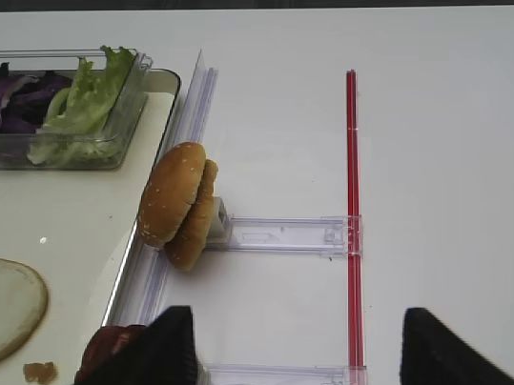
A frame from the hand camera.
To line the gripper up with the tray located at (x=62, y=223), it needs to move 19.2 cm left.
With the gripper as reference, the red strip located at (x=355, y=295) sits to the right.
